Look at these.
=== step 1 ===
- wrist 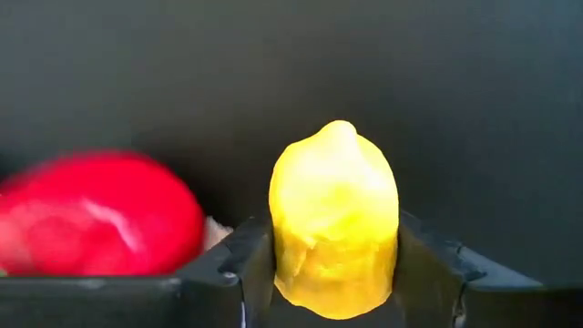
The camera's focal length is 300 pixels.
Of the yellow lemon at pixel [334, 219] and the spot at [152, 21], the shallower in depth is the yellow lemon at pixel [334, 219].
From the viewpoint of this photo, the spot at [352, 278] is 8.5cm away.
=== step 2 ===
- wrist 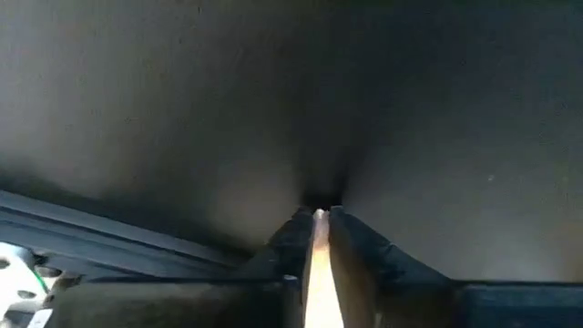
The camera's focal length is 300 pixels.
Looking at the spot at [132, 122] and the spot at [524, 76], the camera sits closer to the spot at [524, 76].
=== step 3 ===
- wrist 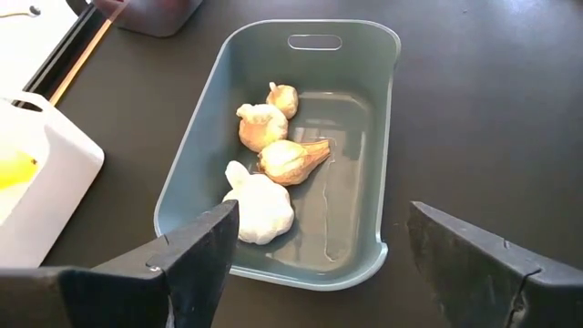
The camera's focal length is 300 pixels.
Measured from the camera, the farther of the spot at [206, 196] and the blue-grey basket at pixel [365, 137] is the blue-grey basket at pixel [365, 137].
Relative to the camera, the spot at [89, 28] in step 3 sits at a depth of 42.0cm.
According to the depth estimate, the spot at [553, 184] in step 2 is 10.3cm from the camera.
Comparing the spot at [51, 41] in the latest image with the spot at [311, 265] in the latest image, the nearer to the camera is the spot at [311, 265] in the latest image.
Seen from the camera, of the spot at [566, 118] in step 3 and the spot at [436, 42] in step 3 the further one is the spot at [436, 42] in step 3.
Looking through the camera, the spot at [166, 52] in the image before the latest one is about 7.6cm away.
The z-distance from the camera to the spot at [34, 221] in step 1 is 8.0cm.
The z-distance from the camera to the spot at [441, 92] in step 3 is 28.9cm.
